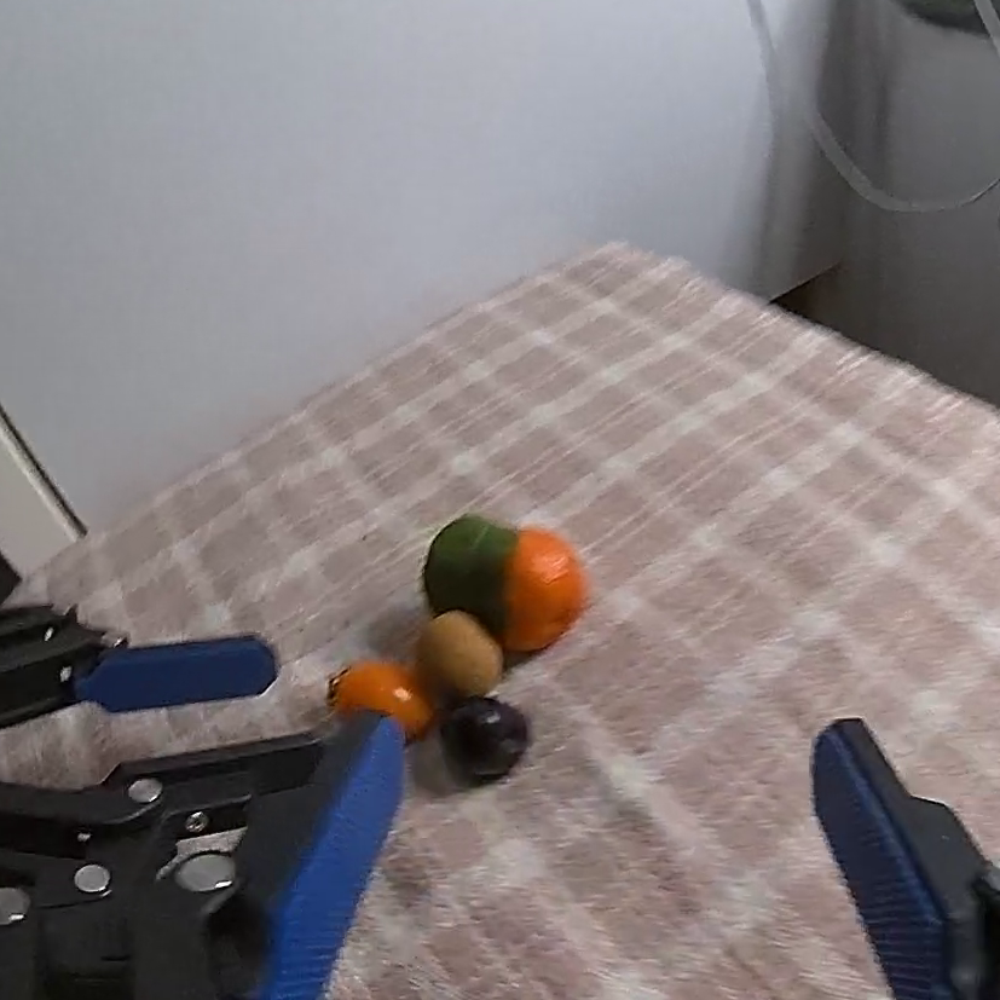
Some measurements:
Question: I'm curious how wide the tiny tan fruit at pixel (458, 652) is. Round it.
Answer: Around 3cm

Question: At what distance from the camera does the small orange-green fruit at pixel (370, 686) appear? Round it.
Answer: Around 21cm

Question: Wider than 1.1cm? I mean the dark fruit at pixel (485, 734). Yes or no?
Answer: Yes

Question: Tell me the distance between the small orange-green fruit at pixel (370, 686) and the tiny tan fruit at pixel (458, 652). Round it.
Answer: Around 3cm

